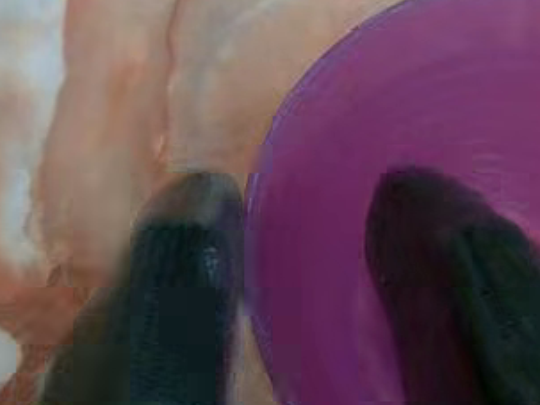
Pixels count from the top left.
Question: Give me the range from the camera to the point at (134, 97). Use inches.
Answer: Close to 7.5in.

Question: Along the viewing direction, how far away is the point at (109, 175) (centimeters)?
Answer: It's roughly 18.5cm from the lens.

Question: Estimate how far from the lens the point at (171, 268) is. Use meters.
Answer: The point at (171, 268) sits about 0.072m away.

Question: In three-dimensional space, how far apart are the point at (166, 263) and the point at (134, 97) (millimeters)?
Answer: Estimated: 127mm.

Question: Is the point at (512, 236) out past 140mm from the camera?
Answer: nope

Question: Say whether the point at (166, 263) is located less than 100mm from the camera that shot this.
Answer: yep

